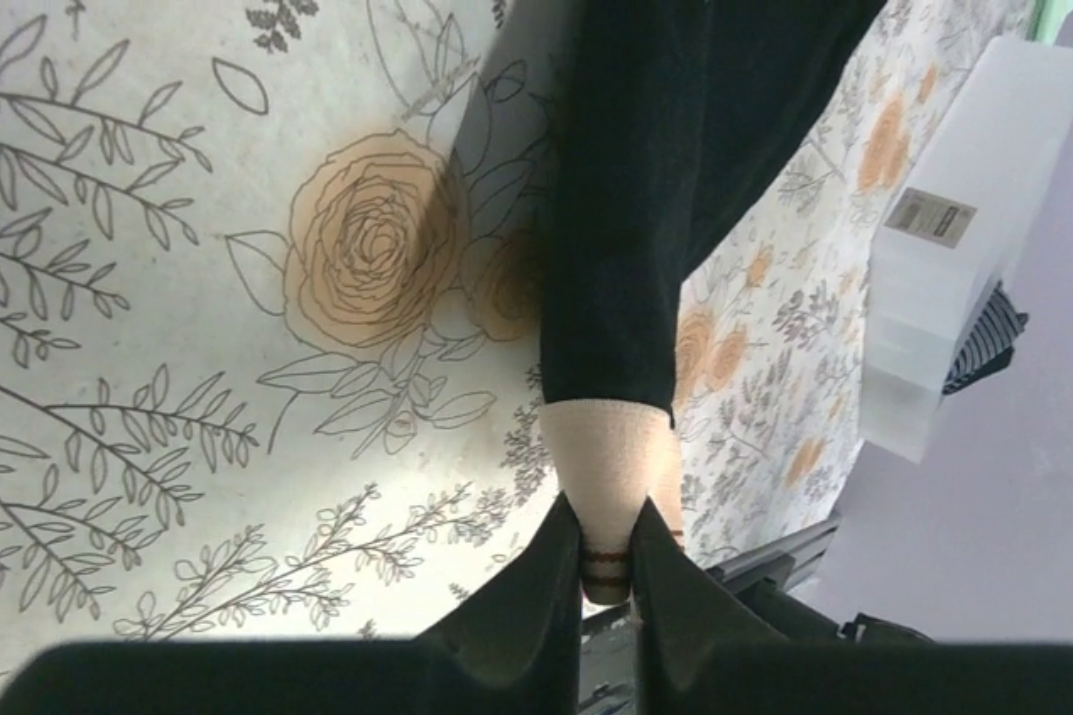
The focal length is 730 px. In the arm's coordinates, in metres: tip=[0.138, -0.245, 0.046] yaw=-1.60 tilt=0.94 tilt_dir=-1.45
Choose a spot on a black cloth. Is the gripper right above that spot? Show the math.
Black cloth: pixel (749, 60)
Where the gripper would land: (460, 418)
Offset right in the image ≈ 0.101 m
Offset up in the image ≈ 0.056 m
Image right, in the arm's axes = (cos(yaw), sin(yaw)) = (cos(-1.60), sin(-1.60)) = (-0.029, -1.000)
Image up, in the arm's axes = (-sin(yaw), cos(yaw)) = (1.000, -0.029)
Move = offset right × image right + offset up × image up = 0.101 × (-0.029, -1.000) + 0.056 × (1.000, -0.029) = (0.053, -0.103) m
Goal = tip + move = (0.138, -0.245) + (0.053, -0.103) = (0.191, -0.348) m
Distance to move = √(0.053² + (-0.103)²) = 0.116 m
Lined up (within 0.02 m)? 0.116 ≥ 0.02, so no
